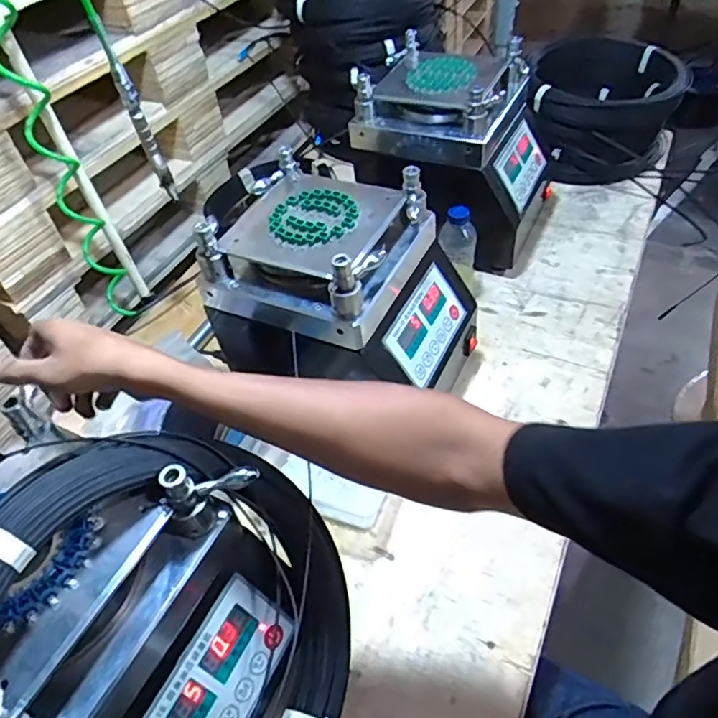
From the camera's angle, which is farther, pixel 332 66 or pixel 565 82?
pixel 565 82

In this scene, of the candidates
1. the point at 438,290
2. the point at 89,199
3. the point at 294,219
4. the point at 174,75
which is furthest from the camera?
the point at 174,75

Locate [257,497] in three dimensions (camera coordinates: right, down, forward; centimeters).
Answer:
(-8.4, 11.5, 47.3)

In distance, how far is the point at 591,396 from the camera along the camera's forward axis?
78.9cm

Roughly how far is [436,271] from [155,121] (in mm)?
666

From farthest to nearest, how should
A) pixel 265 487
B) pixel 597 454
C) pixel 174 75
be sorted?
pixel 174 75 → pixel 265 487 → pixel 597 454

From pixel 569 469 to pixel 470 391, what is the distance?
1.710ft

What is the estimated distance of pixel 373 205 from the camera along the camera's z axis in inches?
26.44

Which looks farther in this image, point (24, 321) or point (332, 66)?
point (332, 66)

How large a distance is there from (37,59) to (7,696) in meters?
1.139

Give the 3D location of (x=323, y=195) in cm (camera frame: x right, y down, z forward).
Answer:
(-4.3, -19.7, 68.9)

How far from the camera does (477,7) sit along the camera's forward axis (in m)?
2.308

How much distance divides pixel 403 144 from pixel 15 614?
2.985 ft

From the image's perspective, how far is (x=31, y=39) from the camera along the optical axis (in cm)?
109.4

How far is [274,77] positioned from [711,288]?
4.324 ft

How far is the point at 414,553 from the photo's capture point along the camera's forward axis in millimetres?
666

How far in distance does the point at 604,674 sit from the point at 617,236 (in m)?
0.705

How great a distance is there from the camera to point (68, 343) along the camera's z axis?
0.447 metres

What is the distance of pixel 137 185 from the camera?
1.041m

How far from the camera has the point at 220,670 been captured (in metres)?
0.461

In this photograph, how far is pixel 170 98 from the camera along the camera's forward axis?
1.067 meters

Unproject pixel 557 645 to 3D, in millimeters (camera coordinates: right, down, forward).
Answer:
(248, 357, 714)

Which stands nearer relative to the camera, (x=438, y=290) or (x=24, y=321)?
(x=438, y=290)
